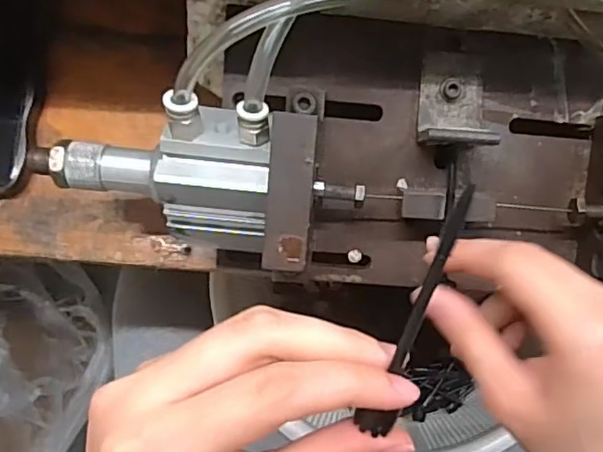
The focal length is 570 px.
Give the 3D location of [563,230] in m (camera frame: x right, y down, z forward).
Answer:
(0.154, 0.002, 0.316)

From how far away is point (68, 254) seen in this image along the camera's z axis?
0.360 metres

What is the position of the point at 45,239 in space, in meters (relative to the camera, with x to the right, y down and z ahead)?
(-0.149, 0.009, 0.361)

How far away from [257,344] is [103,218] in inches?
8.73

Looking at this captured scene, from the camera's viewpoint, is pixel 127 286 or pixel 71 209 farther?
pixel 127 286

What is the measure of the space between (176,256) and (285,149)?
0.133 metres

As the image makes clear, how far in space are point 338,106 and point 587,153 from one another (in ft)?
0.479

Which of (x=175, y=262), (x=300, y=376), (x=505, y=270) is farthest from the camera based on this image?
(x=175, y=262)

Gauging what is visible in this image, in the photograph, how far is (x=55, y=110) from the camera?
373 millimetres

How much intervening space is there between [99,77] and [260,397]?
0.931ft

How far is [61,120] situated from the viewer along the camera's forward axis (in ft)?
1.223

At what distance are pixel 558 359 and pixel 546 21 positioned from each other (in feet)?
0.695

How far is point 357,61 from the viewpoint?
12.76 inches

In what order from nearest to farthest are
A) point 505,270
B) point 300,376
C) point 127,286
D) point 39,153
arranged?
point 300,376
point 505,270
point 39,153
point 127,286

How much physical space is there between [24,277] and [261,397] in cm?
73.8

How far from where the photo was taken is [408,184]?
1.048ft

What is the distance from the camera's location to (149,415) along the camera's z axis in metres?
0.164

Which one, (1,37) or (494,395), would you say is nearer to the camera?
(494,395)

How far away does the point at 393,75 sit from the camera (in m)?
0.319

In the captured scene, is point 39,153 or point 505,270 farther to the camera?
point 39,153

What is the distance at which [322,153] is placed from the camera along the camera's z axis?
32.1 cm

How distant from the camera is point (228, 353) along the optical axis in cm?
16.9

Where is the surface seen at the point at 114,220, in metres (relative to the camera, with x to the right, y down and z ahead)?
(-0.110, -0.002, 0.362)
